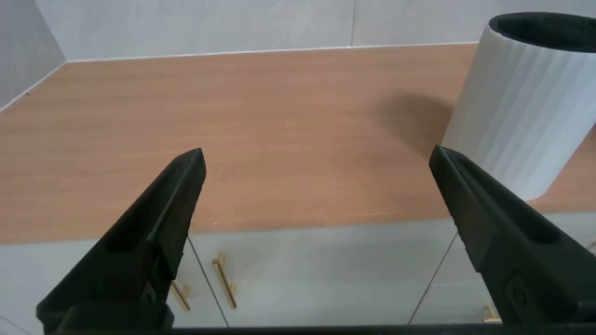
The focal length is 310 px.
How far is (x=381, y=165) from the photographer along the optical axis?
46.2 centimetres

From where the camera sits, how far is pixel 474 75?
37.3 cm

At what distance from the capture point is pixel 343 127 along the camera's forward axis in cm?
53.9

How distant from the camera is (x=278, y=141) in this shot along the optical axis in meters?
0.510

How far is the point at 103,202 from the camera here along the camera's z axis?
1.356ft

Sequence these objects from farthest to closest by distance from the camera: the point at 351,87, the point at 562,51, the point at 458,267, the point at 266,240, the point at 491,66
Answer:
the point at 351,87
the point at 458,267
the point at 266,240
the point at 491,66
the point at 562,51

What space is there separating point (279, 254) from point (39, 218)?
331mm

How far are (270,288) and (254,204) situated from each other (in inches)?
8.36

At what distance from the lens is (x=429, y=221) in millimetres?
398

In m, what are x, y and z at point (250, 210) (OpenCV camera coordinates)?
(-0.063, 0.052, 0.398)

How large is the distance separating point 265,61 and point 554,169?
2.084 ft

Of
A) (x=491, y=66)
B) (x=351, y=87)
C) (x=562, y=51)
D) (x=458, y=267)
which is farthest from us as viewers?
(x=351, y=87)

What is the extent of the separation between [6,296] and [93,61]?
601mm

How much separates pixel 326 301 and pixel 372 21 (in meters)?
0.707

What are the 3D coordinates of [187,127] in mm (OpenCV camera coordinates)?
(-202, -82, 551)

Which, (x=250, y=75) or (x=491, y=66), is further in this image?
(x=250, y=75)

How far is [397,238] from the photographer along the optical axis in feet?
1.468

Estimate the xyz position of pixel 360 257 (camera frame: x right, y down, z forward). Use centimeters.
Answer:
(10.1, 13.7, 48.0)

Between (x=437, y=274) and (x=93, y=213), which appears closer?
(x=93, y=213)

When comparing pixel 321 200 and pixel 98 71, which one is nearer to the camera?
pixel 321 200

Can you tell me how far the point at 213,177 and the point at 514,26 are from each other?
0.436 metres

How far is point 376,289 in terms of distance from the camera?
58.2 centimetres

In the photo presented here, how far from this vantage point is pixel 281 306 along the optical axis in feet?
1.974
